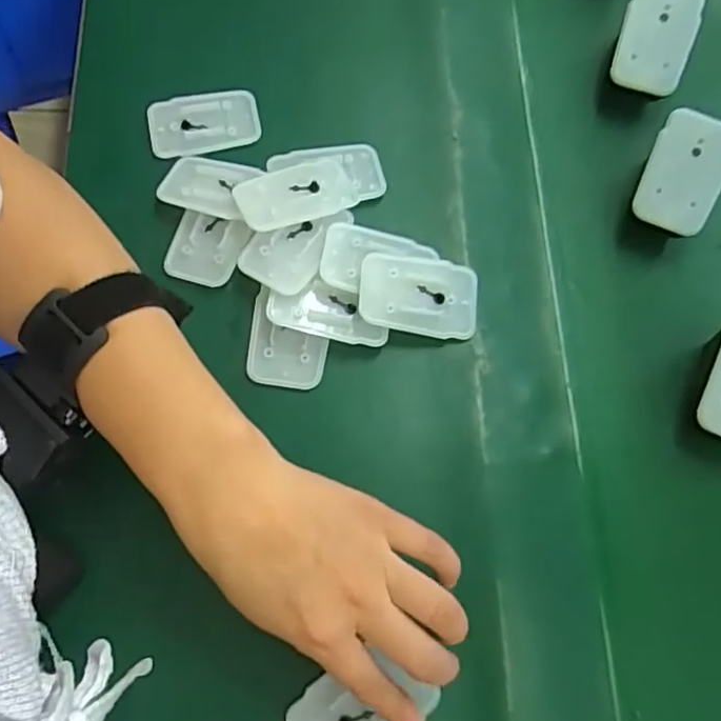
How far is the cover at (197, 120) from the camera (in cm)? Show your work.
Edges: (148, 131), (259, 117)
True size ≈ 7.3 cm
Size in the image = sqrt((259 - 148)^2 + (131 - 117)^2) = 112 px
Focal length ≈ 640 px
Depth = focal length * true size / size in the image = 640 * 7.3 / 112 = 41.7 cm
